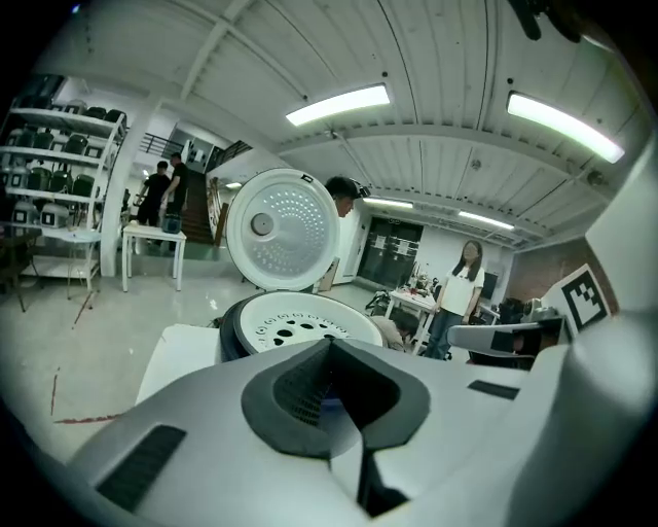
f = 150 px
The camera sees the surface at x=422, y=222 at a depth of 4.03m.
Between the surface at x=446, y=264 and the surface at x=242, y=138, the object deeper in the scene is the surface at x=446, y=264.
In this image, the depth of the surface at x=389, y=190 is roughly 3.42m.
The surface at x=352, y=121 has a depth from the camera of 1.71m.
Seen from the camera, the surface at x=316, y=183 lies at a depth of 0.33m.
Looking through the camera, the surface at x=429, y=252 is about 4.00m away.
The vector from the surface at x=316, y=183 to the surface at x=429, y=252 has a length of 4.66m.
